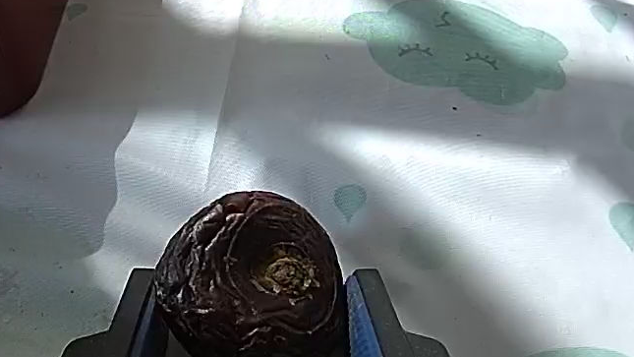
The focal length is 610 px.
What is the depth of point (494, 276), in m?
0.130
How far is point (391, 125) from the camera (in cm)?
15.9
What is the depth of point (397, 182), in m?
0.147
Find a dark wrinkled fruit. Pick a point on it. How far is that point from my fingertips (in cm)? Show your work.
Where the fingertips would meet: pixel (257, 302), depth ≈ 12.9 cm
Dark wrinkled fruit: pixel (248, 285), depth ≈ 10.7 cm
Ahead = object depth − fingertip depth = 10.7 − 12.9 = -2.2 cm
Right of the fingertips ≈ -0.2 cm
Down from the fingertips ≈ -0.9 cm
Straight-line distance = √(ahead² + right² + down²) = √((-2.2)² + (-0.2)² + (-0.9)²) = 2.4 cm
